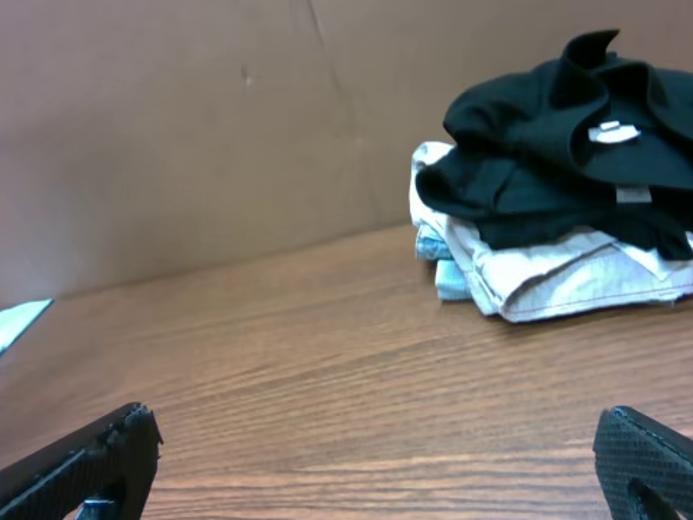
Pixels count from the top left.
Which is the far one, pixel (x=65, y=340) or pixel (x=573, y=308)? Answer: pixel (x=65, y=340)
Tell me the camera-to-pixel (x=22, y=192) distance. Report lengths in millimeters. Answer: about 701mm
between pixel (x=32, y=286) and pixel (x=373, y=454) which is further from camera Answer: pixel (x=32, y=286)
